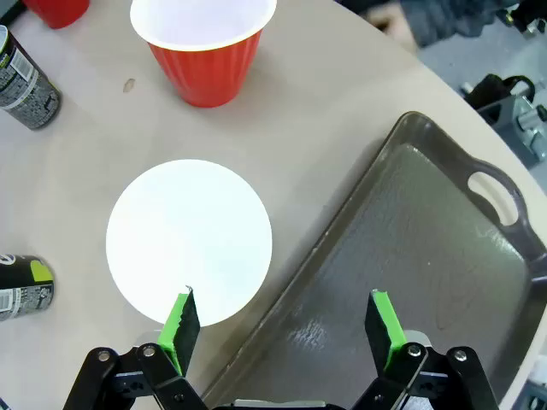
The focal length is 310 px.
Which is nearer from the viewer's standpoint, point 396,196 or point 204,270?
point 204,270

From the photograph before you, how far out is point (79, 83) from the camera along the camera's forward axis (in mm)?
252

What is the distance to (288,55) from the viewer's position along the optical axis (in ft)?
0.93

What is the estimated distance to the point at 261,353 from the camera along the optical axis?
0.23m

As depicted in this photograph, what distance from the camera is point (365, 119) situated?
0.28m

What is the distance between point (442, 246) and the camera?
0.27 metres

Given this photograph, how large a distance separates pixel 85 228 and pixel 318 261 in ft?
0.66

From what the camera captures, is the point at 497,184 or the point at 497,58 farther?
the point at 497,58

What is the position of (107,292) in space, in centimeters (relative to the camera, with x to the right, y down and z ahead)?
(-14.3, 6.8, 22.7)

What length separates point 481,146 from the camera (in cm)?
29.6

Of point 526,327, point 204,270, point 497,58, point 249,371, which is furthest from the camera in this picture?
point 497,58

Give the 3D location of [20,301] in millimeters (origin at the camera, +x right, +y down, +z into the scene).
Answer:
(-189, 66, 166)

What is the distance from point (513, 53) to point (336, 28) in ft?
5.72

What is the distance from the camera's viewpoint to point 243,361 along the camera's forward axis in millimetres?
230

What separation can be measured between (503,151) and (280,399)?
36.2 centimetres

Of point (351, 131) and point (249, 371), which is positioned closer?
point (249, 371)

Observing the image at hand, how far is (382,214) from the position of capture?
26.5 centimetres

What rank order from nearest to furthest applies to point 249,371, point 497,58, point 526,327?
point 249,371 → point 526,327 → point 497,58

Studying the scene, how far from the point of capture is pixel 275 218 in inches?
10.04

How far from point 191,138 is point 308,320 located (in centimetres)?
18.3

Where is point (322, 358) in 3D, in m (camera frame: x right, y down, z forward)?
(0.038, 0.123, 0.239)

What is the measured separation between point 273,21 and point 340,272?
0.26 m

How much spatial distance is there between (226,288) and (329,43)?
10.27 inches
